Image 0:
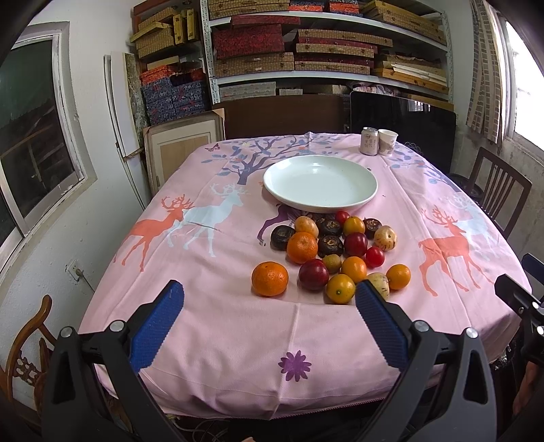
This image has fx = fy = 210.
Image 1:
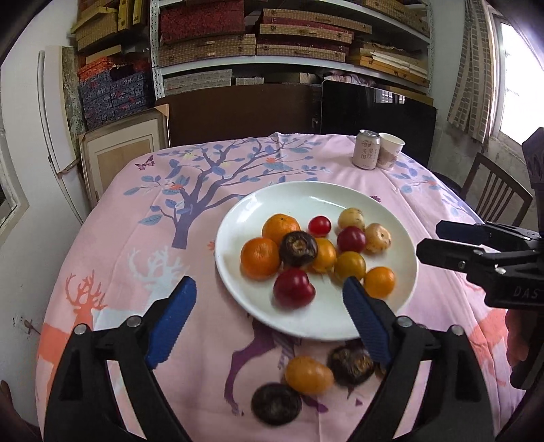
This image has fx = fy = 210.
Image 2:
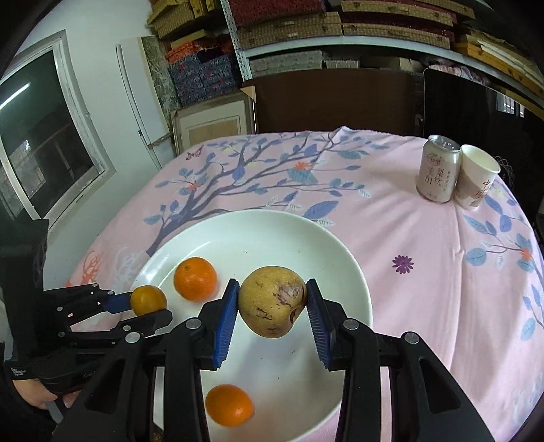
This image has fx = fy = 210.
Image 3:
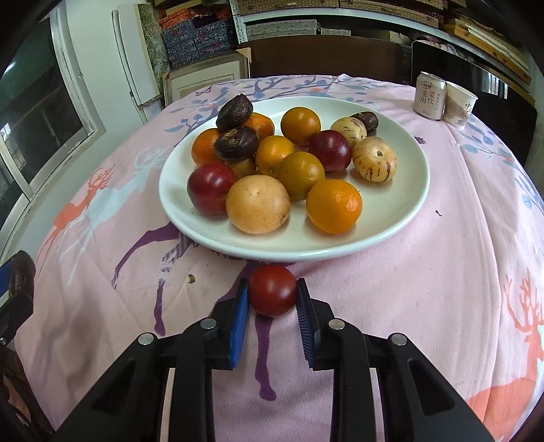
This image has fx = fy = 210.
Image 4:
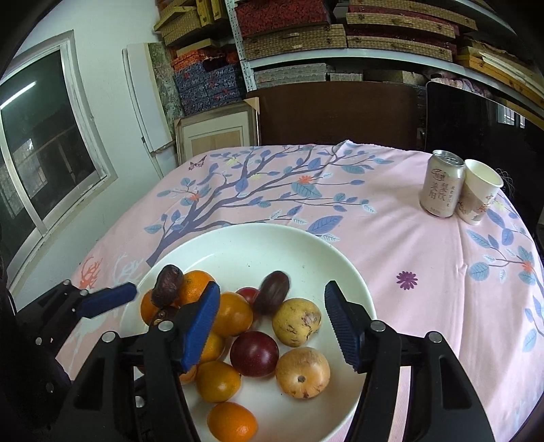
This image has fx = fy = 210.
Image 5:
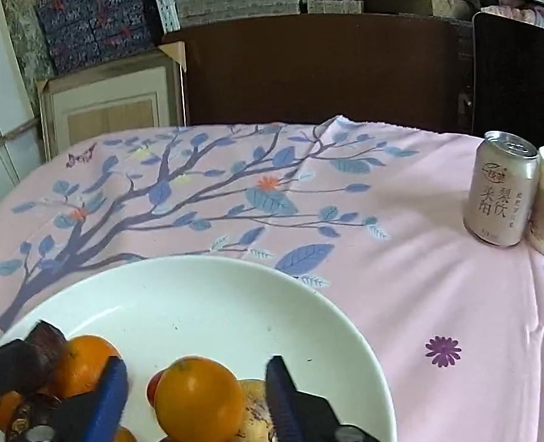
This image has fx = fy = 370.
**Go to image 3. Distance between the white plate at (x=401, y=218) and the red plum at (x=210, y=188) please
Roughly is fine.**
roughly 13 cm

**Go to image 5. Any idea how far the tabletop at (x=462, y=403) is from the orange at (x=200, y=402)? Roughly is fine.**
That's roughly 16 cm.

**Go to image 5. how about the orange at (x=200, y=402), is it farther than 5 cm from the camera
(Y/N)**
Y

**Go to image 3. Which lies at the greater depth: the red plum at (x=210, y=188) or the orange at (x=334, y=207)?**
The red plum is more distant.

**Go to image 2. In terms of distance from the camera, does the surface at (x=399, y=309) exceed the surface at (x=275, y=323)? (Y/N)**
Y

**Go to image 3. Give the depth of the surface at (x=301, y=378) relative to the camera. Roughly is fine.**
I'd say 10 cm.

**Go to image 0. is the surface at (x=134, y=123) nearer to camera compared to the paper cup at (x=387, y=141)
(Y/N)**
N

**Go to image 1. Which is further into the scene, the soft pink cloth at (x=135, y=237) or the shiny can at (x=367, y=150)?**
My answer is the shiny can.

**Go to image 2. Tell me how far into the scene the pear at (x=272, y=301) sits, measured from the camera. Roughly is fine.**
The camera is 10 cm from the pear at (x=272, y=301).

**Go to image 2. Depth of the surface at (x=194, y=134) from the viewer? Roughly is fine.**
The depth is 118 cm.

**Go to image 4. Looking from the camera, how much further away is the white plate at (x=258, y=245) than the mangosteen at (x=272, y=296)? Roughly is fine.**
Estimated 9 cm.

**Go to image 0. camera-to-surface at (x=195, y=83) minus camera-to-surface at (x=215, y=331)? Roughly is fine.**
99 cm, approximately.

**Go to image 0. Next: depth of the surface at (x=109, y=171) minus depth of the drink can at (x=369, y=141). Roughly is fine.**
45 cm, approximately.

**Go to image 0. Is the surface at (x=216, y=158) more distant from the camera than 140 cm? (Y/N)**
N

